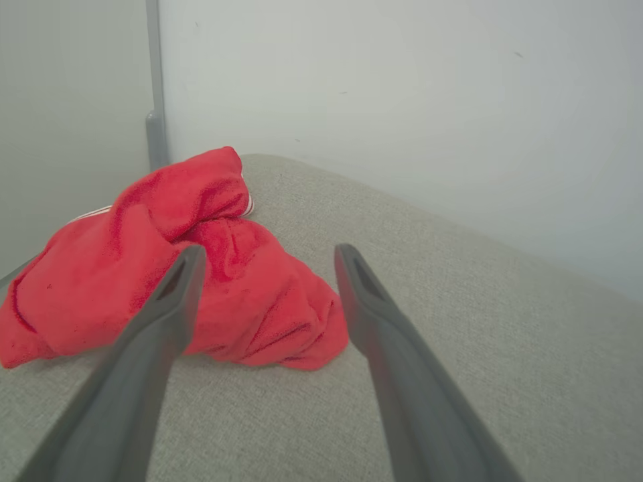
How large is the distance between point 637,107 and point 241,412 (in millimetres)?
560

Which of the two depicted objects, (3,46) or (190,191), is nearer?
(190,191)

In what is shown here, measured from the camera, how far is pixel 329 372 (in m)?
0.22

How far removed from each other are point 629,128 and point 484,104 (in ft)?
0.57

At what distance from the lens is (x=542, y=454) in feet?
0.71

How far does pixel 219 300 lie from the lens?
17.8cm

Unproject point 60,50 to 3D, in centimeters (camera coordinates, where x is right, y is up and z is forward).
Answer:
(-40.5, 29.9, 44.5)

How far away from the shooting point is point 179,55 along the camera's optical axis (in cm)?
62.1

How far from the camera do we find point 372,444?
0.651 feet

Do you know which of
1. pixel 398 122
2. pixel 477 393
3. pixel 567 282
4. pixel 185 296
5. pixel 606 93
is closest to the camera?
pixel 185 296

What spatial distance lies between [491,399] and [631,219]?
43.7 centimetres

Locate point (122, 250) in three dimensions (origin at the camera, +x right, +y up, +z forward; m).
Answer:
(-0.123, -0.006, 0.190)

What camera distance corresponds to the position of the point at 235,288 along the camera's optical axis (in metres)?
0.19

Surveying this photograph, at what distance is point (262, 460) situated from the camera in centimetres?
18.0

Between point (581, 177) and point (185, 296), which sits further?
point (581, 177)

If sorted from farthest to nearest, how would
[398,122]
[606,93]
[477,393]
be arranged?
[398,122], [606,93], [477,393]

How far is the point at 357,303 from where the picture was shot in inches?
3.33

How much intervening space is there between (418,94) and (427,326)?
0.38m

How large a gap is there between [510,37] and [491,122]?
4.30 inches

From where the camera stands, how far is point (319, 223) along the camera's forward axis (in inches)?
13.48

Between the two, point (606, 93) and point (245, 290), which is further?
point (606, 93)

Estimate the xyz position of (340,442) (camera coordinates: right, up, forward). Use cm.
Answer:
(1.1, -11.8, 19.6)

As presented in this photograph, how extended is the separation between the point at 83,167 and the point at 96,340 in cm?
56.7
